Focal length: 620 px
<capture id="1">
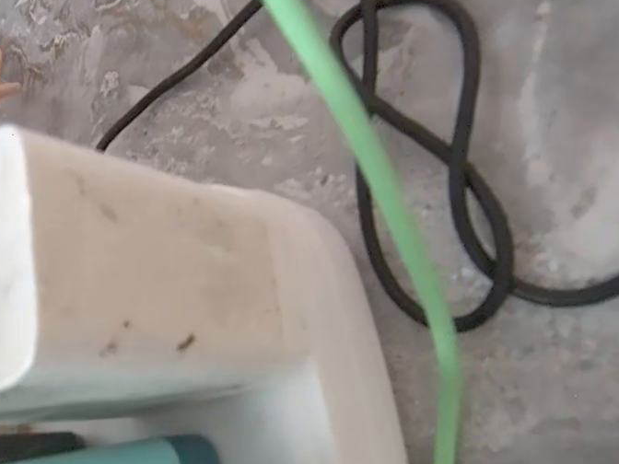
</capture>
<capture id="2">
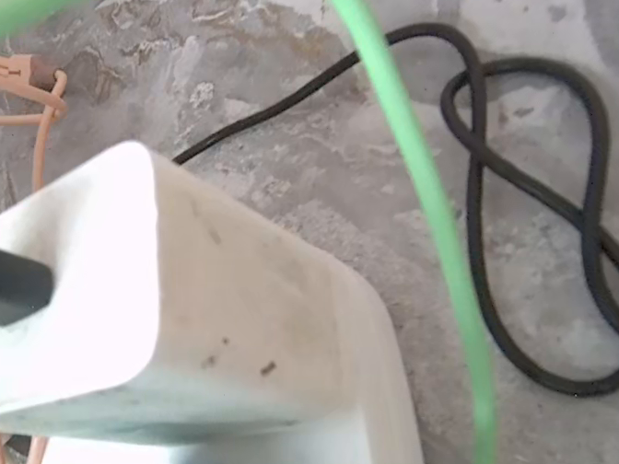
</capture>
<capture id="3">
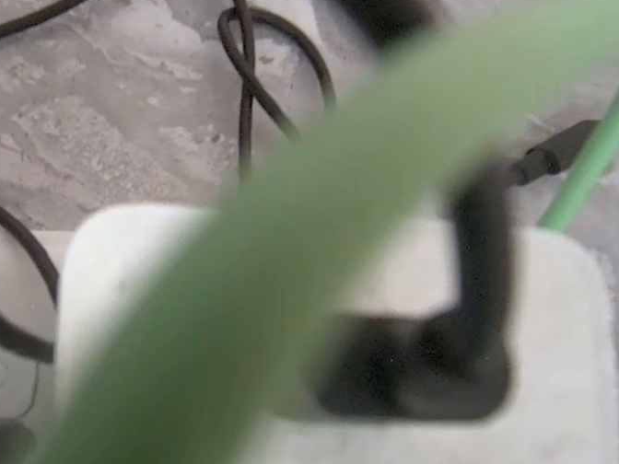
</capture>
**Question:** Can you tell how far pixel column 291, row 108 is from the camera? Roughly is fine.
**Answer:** 16 centimetres

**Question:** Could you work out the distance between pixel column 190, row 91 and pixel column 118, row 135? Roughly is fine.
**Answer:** 2 centimetres

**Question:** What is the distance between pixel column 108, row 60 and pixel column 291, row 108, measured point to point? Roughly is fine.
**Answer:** 5 centimetres

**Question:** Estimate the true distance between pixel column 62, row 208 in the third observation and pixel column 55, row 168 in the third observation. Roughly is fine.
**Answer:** 1 centimetre

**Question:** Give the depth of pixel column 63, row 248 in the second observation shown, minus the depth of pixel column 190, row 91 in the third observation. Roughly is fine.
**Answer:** -7 centimetres

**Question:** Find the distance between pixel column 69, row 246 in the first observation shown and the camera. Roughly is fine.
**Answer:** 7 centimetres

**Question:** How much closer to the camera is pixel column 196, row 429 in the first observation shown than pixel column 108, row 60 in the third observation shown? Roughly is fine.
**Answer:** 3 centimetres

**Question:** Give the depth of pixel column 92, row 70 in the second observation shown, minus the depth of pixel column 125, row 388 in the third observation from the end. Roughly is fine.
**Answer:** 14 centimetres

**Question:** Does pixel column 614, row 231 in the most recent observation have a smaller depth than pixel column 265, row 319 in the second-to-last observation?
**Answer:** No

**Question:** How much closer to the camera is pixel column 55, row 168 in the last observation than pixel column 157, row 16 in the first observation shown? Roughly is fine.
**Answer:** 5 centimetres

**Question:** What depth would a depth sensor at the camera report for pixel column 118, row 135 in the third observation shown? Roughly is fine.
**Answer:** 15 centimetres

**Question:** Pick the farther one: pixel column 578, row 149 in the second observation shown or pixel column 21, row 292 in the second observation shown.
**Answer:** Pixel column 578, row 149 in the second observation shown

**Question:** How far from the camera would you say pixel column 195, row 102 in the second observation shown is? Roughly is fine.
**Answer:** 20 centimetres

